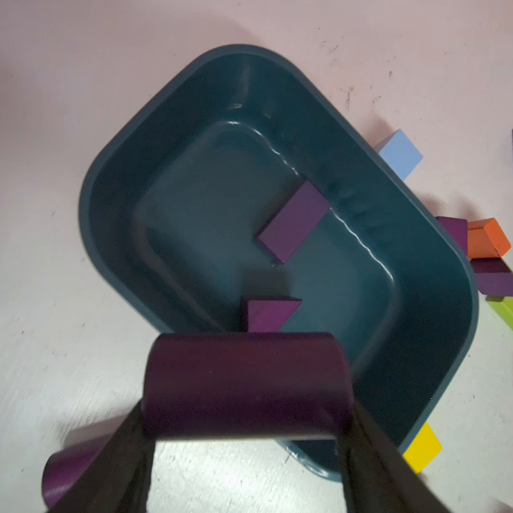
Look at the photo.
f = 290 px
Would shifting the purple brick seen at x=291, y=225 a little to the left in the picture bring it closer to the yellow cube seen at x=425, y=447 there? No.
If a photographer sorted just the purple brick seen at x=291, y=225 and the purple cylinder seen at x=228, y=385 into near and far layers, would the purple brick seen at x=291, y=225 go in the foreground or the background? The background.
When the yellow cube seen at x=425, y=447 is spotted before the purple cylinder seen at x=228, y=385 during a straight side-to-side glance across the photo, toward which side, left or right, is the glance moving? Left.
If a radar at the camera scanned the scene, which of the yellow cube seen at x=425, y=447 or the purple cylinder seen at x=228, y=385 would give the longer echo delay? The yellow cube.
